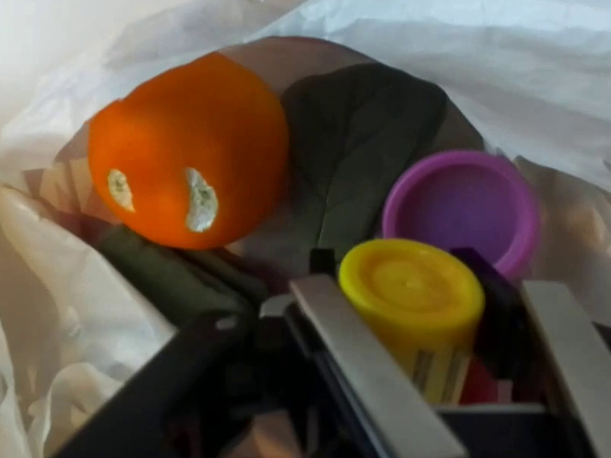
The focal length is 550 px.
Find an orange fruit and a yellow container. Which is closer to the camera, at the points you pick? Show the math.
Orange fruit: pixel (189, 139), depth ≈ 19.0 cm
Yellow container: pixel (410, 288), depth ≈ 13.8 cm
Comparison: 13.8 < 19.0
Closer to the camera: yellow container
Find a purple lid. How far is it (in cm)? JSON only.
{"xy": [434, 218], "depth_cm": 19.4}
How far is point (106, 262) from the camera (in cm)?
22.5
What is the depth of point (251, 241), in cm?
23.2
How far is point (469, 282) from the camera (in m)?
0.140
